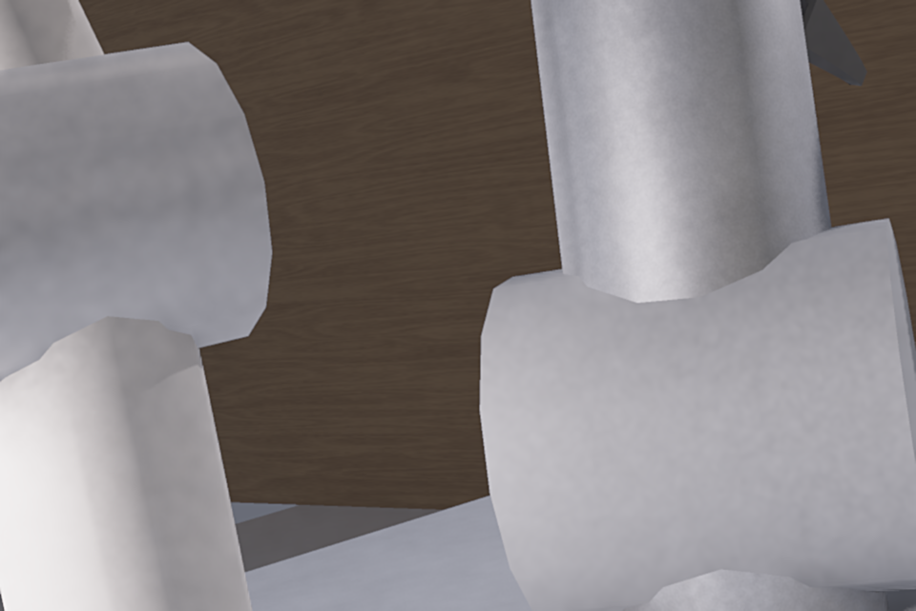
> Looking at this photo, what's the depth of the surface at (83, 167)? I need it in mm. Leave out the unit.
270
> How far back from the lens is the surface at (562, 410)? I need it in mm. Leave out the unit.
442
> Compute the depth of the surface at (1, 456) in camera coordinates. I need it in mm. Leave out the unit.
281
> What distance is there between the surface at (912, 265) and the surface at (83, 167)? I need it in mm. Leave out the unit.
3602
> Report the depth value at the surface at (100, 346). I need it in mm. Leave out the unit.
277
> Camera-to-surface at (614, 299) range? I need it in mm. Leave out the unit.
456
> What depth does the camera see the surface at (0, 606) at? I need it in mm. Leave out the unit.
4694
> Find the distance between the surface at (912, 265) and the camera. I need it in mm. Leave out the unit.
3714
